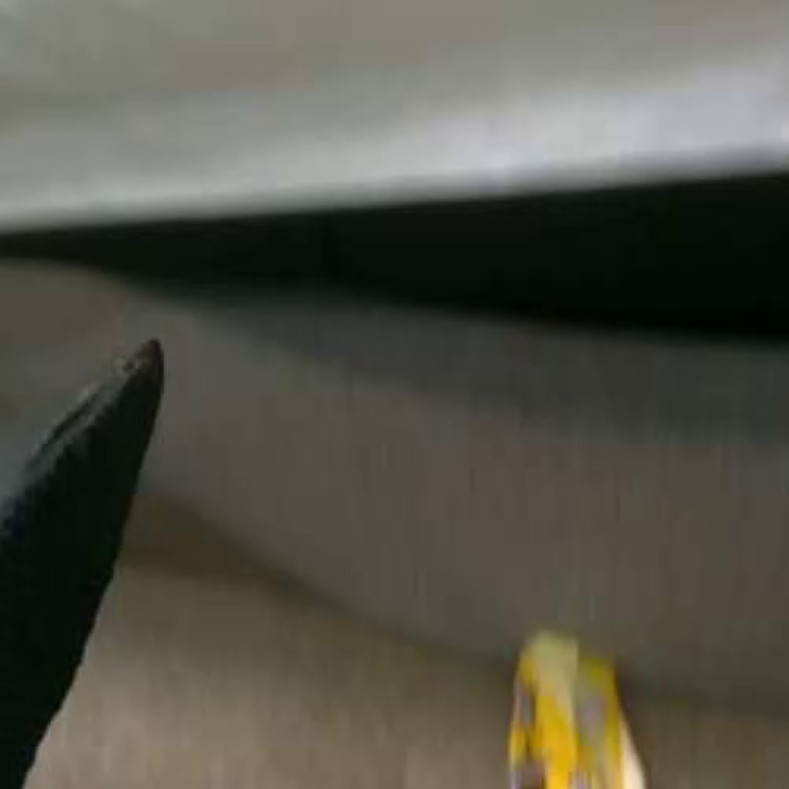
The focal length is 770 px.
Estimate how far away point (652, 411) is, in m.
0.341
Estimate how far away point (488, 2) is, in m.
0.233
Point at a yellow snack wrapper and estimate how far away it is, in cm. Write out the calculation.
Location: (572, 759)
Edges: (509, 746), (633, 746)
Apparent size = 633 - 509 = 124 px
Physical size ≈ 7.2 cm
Depth = focal length * physical size / apparent size = 770 * 7.2 / 124 = 44.7 cm
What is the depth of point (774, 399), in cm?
32.7
